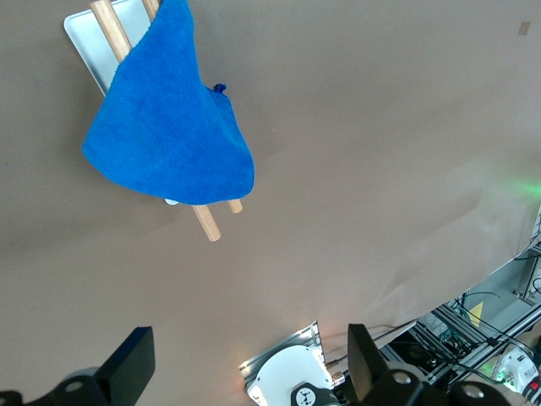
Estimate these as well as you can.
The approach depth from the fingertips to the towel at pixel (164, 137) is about 0.129 meters.
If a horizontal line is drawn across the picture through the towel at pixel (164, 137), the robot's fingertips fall below it.
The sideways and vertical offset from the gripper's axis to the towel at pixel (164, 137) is 0.084 meters left and 0.111 meters up.
